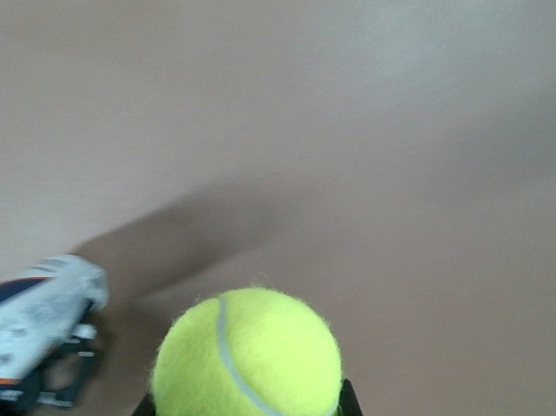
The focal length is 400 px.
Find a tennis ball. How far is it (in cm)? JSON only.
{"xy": [246, 381], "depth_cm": 12.1}
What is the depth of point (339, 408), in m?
0.132
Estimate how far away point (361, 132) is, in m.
0.377
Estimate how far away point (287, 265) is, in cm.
42.0
